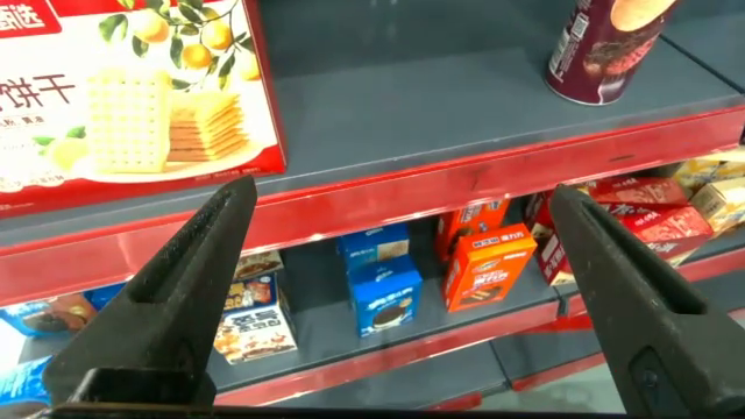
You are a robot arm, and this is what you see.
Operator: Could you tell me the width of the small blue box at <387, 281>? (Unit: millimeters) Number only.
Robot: 98
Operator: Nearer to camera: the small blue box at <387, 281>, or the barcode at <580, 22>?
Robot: barcode
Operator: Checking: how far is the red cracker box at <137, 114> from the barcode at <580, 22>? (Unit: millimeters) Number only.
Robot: 310
